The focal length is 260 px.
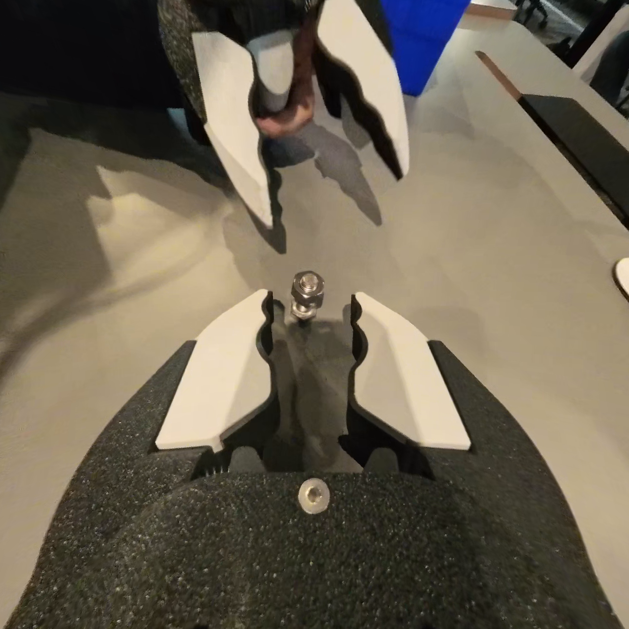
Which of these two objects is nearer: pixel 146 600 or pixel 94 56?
pixel 146 600

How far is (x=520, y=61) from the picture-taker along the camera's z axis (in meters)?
0.423

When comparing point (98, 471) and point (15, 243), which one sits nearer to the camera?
point (98, 471)

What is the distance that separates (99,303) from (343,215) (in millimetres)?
178

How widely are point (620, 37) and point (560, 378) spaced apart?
2297mm

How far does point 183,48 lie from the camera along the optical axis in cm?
12.5

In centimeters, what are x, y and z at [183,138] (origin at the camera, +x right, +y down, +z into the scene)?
(-11.2, -15.1, 22.6)

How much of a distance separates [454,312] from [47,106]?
0.366 meters

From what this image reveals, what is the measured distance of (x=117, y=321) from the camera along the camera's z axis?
5.94 inches

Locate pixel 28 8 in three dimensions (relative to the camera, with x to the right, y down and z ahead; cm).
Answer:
(-17.3, -18.5, 15.9)

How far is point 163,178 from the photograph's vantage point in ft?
0.668

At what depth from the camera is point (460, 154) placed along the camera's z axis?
0.916ft

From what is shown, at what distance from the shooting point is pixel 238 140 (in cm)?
13.0

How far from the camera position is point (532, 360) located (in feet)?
0.593

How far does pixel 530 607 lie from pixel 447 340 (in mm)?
155

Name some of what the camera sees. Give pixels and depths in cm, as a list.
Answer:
- black slab [578, 136]: 33.7 cm
- grey table [476, 255]: 21.7 cm

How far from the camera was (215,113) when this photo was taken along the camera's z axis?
0.128 m

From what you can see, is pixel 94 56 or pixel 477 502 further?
pixel 94 56
